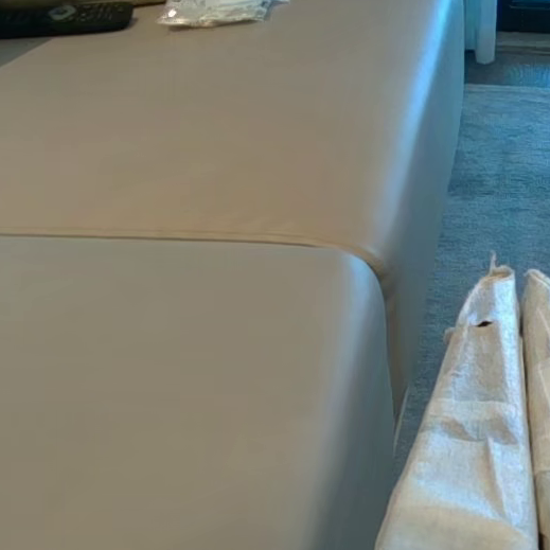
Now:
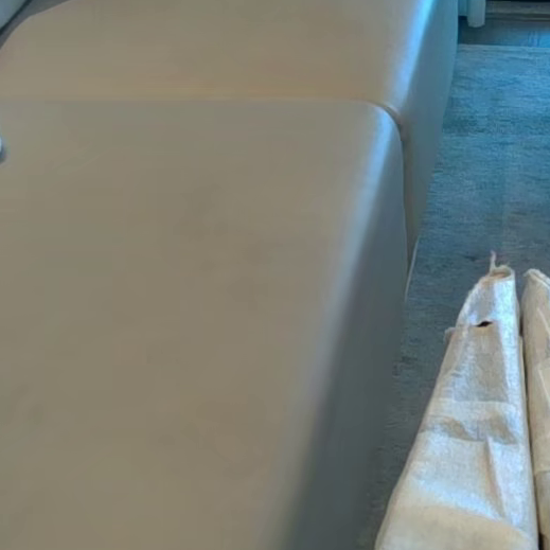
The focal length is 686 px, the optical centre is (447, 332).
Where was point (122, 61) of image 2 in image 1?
[28, 173]
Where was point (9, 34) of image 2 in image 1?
out of view
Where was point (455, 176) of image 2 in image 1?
[459, 252]
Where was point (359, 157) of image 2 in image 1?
[320, 350]
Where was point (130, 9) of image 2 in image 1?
[54, 90]
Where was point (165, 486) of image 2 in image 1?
out of view
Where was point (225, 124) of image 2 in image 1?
[140, 289]
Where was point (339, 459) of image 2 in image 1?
out of view
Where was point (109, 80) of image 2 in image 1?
[6, 202]
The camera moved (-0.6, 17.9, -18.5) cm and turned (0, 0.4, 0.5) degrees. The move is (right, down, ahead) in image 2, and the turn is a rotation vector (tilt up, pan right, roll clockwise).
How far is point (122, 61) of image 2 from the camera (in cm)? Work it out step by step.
Match in image 1: (28, 173)
Lens distortion: small
Corrected for the turn = (28, 173) rotated by (0, -0.4, -0.5) degrees = (20, 176)
Disparity in y = 176 - 61 = 115 px
Pixels from centre = 176 - 332 = -156 px
Depth = (focal length * move down - pixels from centre * move ahead) / disparity = (686 * 17.9 - (-156) * (-18.5)) / 115 = (12279.4 - 2886) / 115 = 9393.4 / 115 = 81.7 cm
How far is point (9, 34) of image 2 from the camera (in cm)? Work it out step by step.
Match in image 1: out of view, so can't triangulate
Estimated depth ~ 88.2 cm
